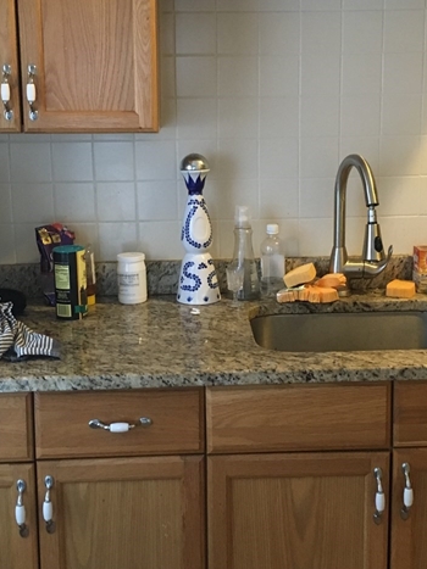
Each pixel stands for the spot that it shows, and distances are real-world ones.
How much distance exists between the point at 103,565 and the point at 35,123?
37.7 inches

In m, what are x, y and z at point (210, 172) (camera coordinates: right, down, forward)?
(-0.01, -0.31, 2.00)

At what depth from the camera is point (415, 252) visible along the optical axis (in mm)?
2020

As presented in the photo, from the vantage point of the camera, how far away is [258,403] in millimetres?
1515

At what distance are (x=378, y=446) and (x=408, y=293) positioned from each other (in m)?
0.53

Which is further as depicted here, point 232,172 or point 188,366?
point 232,172

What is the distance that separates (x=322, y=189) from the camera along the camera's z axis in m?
2.01

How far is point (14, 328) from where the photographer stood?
1.59 m

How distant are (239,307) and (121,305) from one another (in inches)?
12.2

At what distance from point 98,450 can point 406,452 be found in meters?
0.63

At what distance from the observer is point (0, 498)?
61.1 inches

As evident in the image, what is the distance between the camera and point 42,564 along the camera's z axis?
158 cm

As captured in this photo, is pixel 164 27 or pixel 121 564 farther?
pixel 164 27

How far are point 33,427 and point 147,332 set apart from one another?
0.34 meters

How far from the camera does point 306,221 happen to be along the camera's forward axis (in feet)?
6.66

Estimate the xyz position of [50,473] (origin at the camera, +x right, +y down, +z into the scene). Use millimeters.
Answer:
(-328, 379, 1536)

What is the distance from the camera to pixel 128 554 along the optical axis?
1.58m

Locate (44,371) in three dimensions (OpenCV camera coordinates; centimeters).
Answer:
(-34, 17, 150)

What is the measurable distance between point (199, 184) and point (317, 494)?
0.81m

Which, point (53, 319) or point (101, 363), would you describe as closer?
point (101, 363)

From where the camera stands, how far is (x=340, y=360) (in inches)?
60.0
